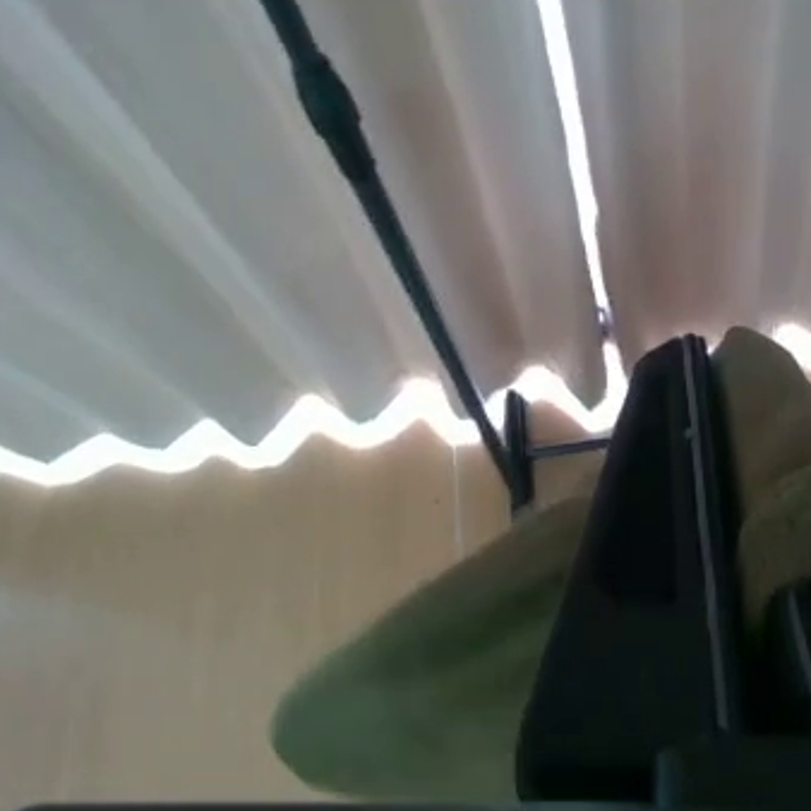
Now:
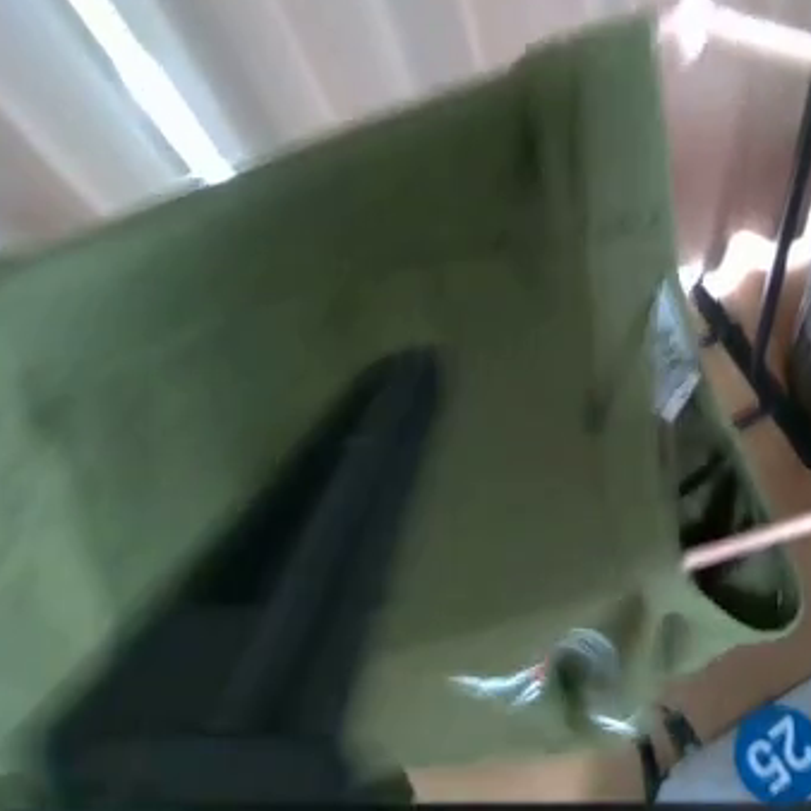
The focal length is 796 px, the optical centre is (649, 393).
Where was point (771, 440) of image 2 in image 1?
out of view
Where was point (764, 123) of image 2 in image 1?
out of view
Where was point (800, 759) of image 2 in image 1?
out of view
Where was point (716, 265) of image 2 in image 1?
out of view
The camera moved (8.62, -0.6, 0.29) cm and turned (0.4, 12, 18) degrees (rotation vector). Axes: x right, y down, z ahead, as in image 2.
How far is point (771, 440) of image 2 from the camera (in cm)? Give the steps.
Same point in image 1: out of view, so can't triangulate
Estimated depth ≈ 129.4 cm
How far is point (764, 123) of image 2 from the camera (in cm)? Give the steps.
Same point in image 1: out of view, so can't triangulate
Estimated depth ≈ 116.1 cm
